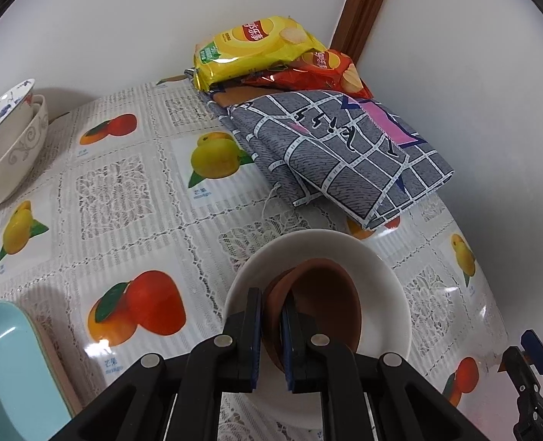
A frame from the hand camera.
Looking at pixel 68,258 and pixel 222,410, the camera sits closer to pixel 222,410.
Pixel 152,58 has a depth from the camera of twenty-nine centimetres.
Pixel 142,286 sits sixteen centimetres from the camera.
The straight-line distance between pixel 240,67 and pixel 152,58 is eighteen centimetres.
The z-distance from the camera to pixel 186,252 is eighteen centimetres.
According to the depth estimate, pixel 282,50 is twenty-six centimetres from the camera.
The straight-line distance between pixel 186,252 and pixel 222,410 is thirteen centimetres.
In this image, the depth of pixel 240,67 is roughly twenty-six centimetres.
